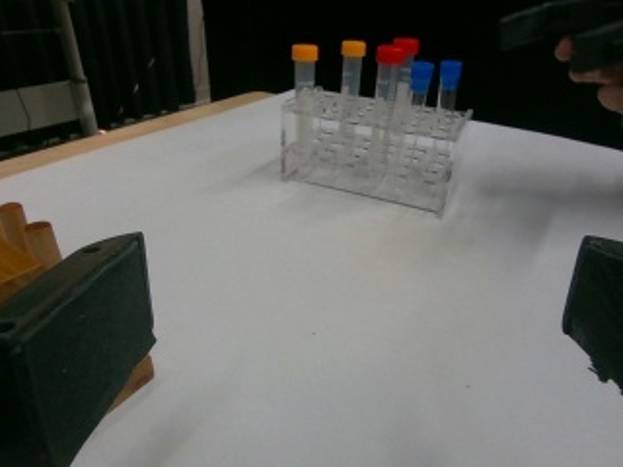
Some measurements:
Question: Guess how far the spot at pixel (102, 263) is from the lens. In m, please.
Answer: 0.070 m or so.

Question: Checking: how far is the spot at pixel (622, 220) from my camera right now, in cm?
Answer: Somewhere near 36.5 cm.

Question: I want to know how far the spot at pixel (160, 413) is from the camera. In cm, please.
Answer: The depth is 19.1 cm.

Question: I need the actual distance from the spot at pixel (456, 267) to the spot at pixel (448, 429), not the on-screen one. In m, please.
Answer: Straight line: 0.131 m.

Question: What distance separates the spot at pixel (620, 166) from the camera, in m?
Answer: Approximately 0.477 m.

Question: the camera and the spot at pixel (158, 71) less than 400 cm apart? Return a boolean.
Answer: true

